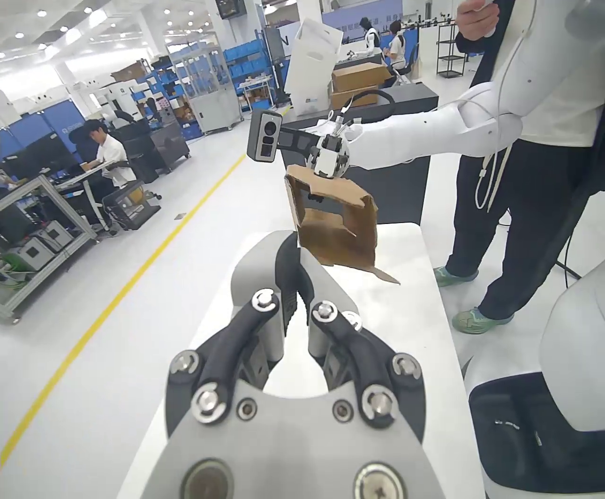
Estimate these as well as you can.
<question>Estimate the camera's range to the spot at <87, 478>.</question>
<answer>approx. 0.91 metres</answer>
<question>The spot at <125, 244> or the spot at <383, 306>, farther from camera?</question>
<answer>the spot at <125, 244></answer>
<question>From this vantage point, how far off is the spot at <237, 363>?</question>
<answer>approx. 0.07 metres</answer>
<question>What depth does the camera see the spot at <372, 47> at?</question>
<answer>approx. 4.07 metres</answer>
